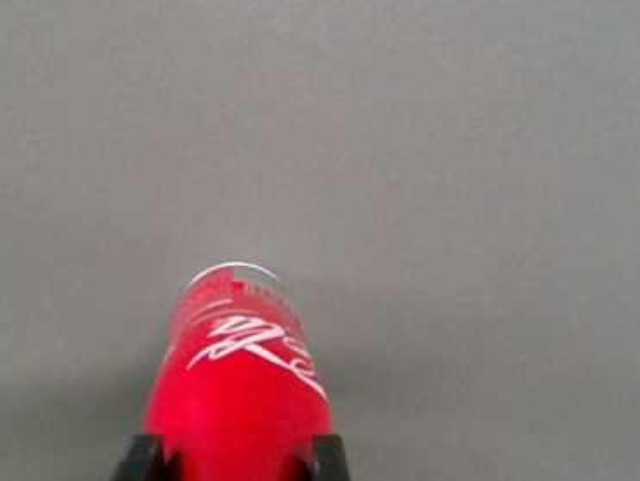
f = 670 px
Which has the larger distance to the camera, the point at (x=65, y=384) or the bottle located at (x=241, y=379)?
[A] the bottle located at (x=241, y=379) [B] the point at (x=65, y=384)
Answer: B
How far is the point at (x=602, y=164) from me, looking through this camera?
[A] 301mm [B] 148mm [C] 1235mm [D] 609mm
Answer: A
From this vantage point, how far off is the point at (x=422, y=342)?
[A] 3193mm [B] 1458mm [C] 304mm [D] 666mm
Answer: C
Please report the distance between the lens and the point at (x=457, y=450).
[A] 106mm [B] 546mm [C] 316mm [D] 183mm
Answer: C
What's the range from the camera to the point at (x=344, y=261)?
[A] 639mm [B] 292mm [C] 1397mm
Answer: B
